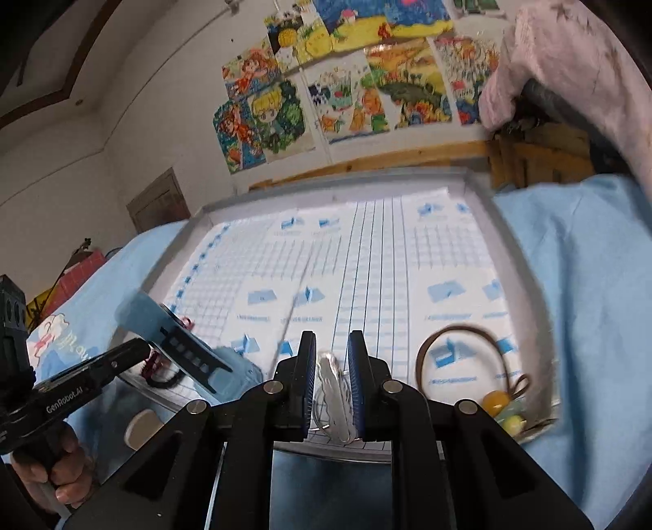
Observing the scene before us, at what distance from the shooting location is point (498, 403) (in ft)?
0.280

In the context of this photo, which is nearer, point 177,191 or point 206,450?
point 206,450

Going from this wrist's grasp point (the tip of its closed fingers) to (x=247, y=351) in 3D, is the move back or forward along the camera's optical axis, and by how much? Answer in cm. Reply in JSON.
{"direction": "forward", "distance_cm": 3.6}

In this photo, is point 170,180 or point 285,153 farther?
point 170,180

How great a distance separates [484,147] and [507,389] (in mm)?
917

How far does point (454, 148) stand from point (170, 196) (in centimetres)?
166.6

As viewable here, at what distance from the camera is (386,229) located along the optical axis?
21.8 centimetres

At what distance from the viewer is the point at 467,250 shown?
0.175 metres

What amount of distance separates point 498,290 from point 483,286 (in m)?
0.012

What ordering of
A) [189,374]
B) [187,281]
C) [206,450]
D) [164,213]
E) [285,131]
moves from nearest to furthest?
[206,450] → [189,374] → [187,281] → [285,131] → [164,213]

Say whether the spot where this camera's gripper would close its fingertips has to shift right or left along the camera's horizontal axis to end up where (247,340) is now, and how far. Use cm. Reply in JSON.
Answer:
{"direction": "left", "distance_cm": 6.0}

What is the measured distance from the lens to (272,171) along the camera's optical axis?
107.7 centimetres

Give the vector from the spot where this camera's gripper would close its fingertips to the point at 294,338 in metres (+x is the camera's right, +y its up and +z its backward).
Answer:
(-0.024, -0.006, -0.034)

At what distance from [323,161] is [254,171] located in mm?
361

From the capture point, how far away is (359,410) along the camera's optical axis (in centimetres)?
7.2

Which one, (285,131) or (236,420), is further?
(285,131)

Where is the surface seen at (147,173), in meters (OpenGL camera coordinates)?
(-1.317, 0.740, -1.360)

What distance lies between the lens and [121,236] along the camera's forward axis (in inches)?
70.76

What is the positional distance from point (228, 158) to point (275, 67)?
51.8cm

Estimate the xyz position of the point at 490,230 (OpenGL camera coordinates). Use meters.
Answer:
(0.132, 0.036, -0.171)

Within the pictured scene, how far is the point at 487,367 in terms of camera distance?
0.113 metres

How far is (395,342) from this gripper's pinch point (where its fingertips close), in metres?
0.041

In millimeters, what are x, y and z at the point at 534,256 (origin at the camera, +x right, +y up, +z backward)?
(159, 14, -145)

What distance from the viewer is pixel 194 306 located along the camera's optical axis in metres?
0.215

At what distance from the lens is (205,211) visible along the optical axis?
0.317 meters

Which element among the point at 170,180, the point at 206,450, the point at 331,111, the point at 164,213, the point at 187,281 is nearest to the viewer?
the point at 206,450

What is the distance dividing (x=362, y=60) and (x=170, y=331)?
3.401 ft
